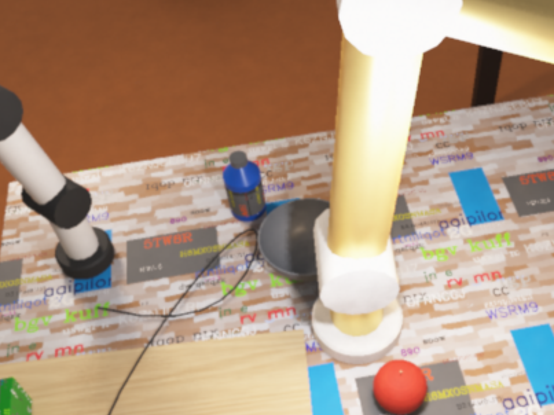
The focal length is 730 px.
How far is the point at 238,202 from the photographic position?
1267mm

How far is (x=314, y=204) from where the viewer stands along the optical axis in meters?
1.253

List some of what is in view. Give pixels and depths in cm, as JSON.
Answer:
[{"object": "bottle", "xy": [244, 187], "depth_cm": 123.6}]

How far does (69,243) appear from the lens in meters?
1.211

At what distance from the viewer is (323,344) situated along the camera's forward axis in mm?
1098

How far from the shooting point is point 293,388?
1082mm

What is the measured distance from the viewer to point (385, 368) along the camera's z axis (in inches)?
40.04

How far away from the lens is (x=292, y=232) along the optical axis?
4.145 ft

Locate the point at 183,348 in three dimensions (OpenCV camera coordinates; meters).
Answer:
(-0.146, 0.222, 1.147)

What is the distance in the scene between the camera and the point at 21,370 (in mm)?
1154

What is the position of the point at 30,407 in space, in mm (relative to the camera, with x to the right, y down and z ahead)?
(-369, 301, 1105)
